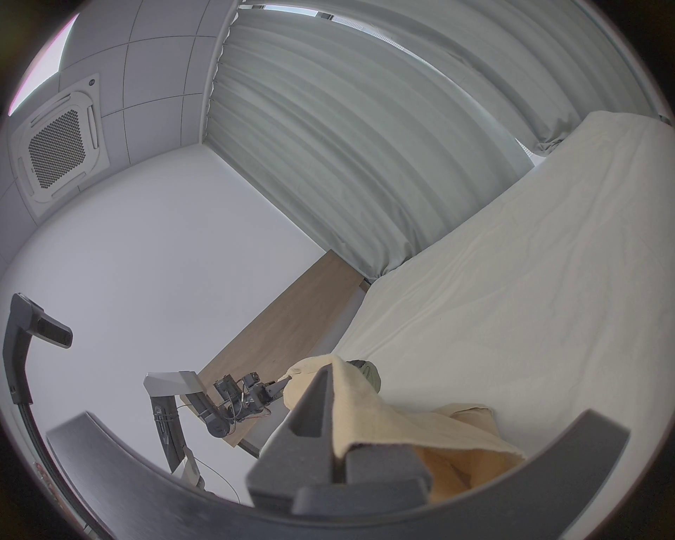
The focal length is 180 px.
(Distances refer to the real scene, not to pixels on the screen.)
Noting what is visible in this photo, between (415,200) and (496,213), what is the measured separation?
0.490 meters

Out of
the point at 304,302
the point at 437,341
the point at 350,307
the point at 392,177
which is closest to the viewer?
the point at 437,341

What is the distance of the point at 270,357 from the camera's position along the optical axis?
95.6cm

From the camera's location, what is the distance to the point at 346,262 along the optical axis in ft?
5.211

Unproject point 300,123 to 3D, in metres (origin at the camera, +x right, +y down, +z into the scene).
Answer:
(-0.257, -1.040, 1.061)

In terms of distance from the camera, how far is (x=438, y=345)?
0.454 meters

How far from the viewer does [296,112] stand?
102.5 cm

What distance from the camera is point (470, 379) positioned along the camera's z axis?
0.295 metres

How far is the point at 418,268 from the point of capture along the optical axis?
40.43 inches

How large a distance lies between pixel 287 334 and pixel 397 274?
0.829 m

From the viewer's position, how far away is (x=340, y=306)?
1348 millimetres

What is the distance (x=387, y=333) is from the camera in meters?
0.738

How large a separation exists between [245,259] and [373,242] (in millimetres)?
975

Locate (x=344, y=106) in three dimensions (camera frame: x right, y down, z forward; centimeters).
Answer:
(4.4, -99.3, 87.6)

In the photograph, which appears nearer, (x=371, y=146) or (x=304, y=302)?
(x=371, y=146)

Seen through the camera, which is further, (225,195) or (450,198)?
(225,195)

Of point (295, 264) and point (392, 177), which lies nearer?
point (392, 177)

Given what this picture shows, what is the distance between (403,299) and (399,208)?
0.641 metres

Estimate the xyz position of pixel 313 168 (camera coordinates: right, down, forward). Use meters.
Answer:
(-0.179, -0.758, 1.247)

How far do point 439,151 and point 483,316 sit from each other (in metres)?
0.888

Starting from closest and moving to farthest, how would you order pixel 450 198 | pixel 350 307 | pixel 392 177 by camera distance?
pixel 450 198 → pixel 392 177 → pixel 350 307

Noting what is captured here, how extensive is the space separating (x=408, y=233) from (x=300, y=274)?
858 millimetres

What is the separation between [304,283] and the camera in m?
1.317
